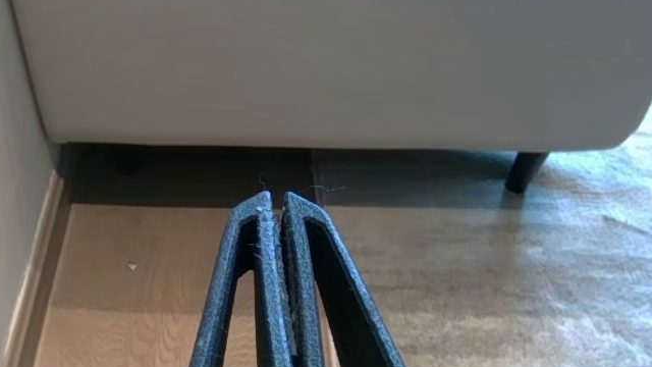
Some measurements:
Question: Who's farther from the camera here, point (586,226) or point (303,145)?
Answer: I think point (586,226).

Question: Who's farther from the camera here, point (39,66) or point (151,262)?
Answer: I think point (151,262).

Question: Who's farther from the camera here, point (378,214) or point (237,365)?
Answer: I think point (378,214).

Question: What is the true 3D distance from point (378,214) to point (586,226), in cm?
Answer: Just about 32.9 centimeters.

Question: Work out how far point (544,363) is from the camera's viewpoint. Measure in cm.
Answer: 92.9 centimeters or so.

